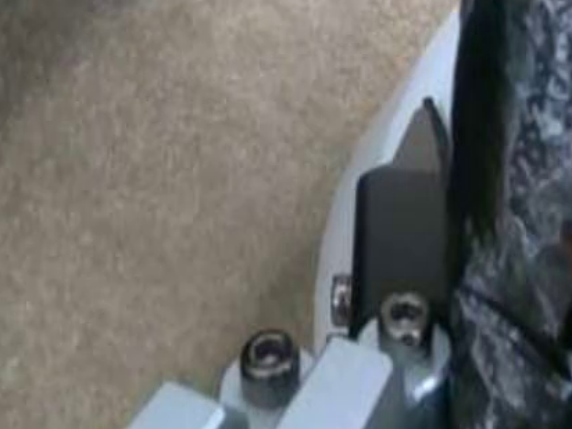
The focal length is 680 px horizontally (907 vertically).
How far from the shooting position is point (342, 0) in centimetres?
47.2

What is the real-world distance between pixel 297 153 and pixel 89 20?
0.141m

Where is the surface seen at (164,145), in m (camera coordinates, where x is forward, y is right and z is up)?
(0.423, -0.071, 0.032)

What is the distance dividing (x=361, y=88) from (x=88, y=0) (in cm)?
17.7

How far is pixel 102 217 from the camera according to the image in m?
0.406

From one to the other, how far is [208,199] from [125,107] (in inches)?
2.55

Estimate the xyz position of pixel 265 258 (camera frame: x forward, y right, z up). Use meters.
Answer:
(0.416, -0.010, -0.019)

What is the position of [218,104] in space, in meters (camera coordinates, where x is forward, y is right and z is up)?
(0.435, -0.041, 0.052)

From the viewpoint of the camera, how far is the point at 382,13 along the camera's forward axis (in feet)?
1.559

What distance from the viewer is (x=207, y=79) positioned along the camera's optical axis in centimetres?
43.8

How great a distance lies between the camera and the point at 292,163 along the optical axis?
0.434m

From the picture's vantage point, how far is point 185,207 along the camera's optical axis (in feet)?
1.363

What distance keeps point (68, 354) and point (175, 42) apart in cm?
15.5

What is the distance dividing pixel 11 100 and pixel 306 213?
0.176m

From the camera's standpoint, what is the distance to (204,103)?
43.4 cm

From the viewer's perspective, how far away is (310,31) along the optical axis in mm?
461

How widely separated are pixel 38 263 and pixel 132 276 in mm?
49

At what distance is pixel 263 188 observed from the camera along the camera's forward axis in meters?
0.426
